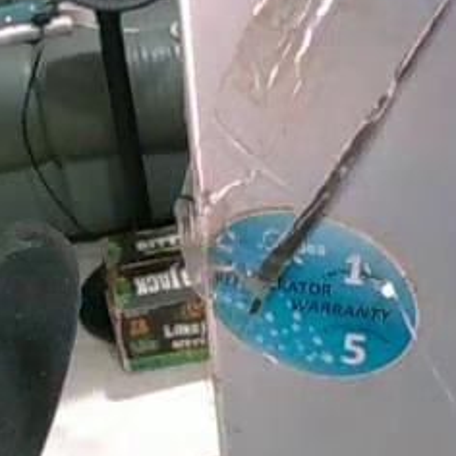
Let me know the depth of the round blue warranty sticker. Give it in cm. 28.3 cm
What width must the gripper clear to close on the round blue warranty sticker (cm)? 7.4 cm
